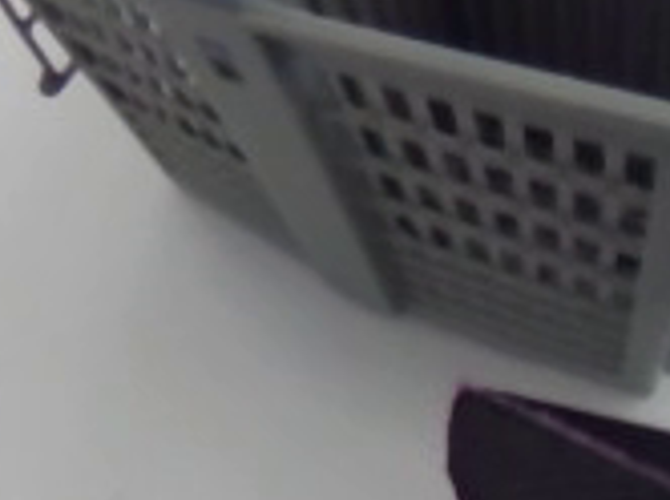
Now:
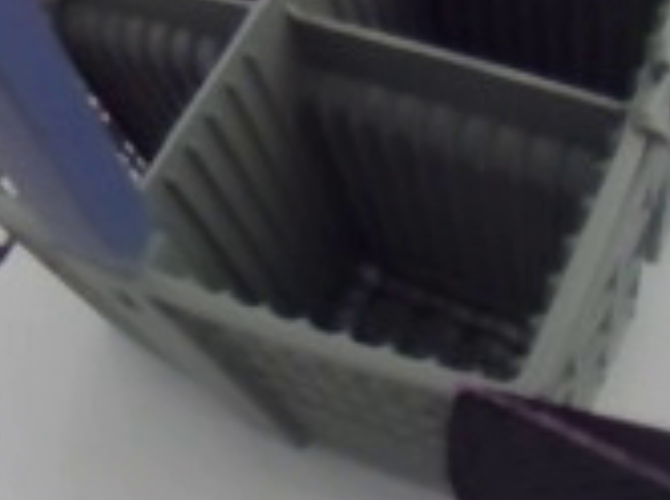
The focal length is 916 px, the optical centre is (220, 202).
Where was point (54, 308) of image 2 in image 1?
[114, 171]
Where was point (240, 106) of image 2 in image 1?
out of view
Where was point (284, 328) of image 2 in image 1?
[439, 67]
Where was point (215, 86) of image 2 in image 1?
out of view
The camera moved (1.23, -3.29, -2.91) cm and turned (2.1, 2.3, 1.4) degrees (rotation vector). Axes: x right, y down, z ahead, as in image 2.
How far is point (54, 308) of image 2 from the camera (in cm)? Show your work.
Match in image 1: (114, 171)
Lens distortion: small
Corrected for the turn = (114, 171) rotated by (-2.1, -2.3, -1.4) degrees = (76, 208)
Disparity in y = 208 - 308 = -100 px
Pixels from centre = 208 - 202 = 6 px
Depth = (focal length · move down - pixels from centre · move ahead) / disparity = (916 · (-3.29) - 6 · (-2.91)) / (-100) = (-3013.64 - (-17.46)) / (-100) = -2996.18 / (-100) = 30.0 cm
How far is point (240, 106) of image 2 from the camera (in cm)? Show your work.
Match in image 1: out of view, so can't triangulate
Depth by eye ≈ 17.9 cm
